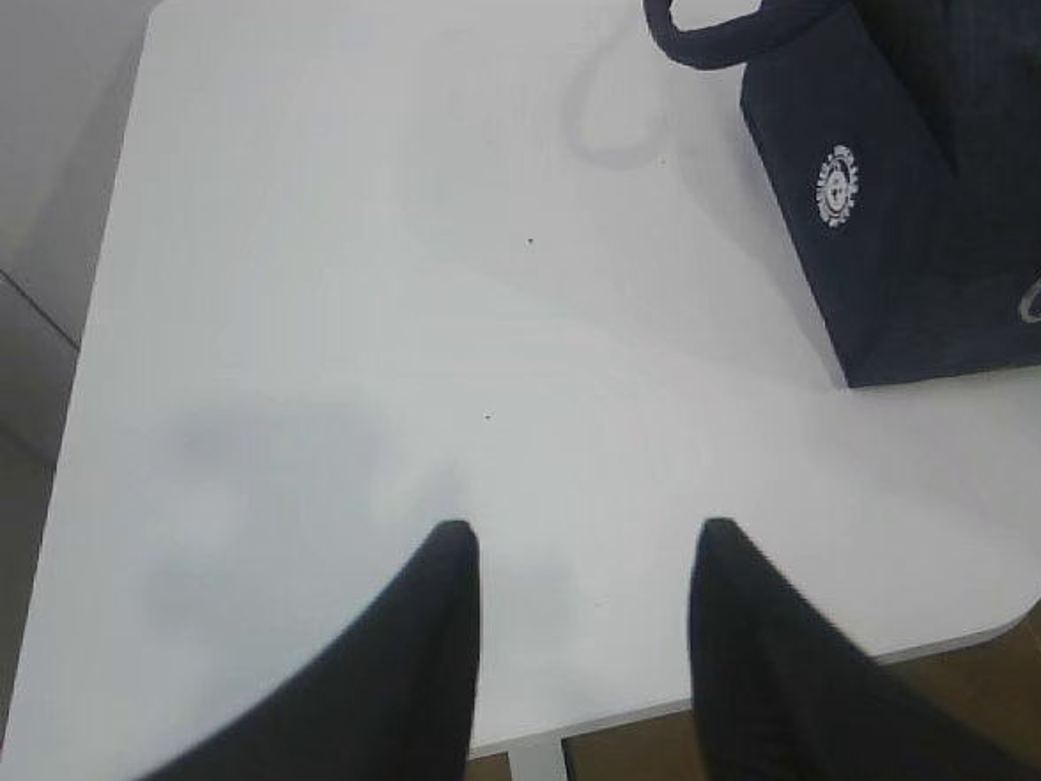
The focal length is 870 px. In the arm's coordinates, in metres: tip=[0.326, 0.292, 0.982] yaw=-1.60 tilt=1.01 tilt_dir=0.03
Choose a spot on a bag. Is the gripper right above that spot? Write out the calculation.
Bag: at (939, 169)
Spot straight below the gripper: below the picture
Gap right in the picture ≈ 0.114 m
Gap up in the picture ≈ 0.184 m
Picture right, in the arm's axes = (cos(yaw), sin(yaw)) = (cos(-1.60), sin(-1.60)) = (-0.029, -1.000)
Picture up, in the arm's axes = (-sin(yaw), cos(yaw)) = (1.000, -0.029)
Move = gap right * picture right + gap up * picture up = 0.114 * (-0.029, -1.000) + 0.184 * (1.000, -0.029) = (0.181, -0.119) m
New position = tip + move = (0.326, 0.292) + (0.181, -0.119) = (0.507, 0.173) m
Length of the move = sqrt(0.181^2 + (-0.119)^2) = 0.217 m
Lined up (within 0.02 m)? 0.217 >= 0.02, so no
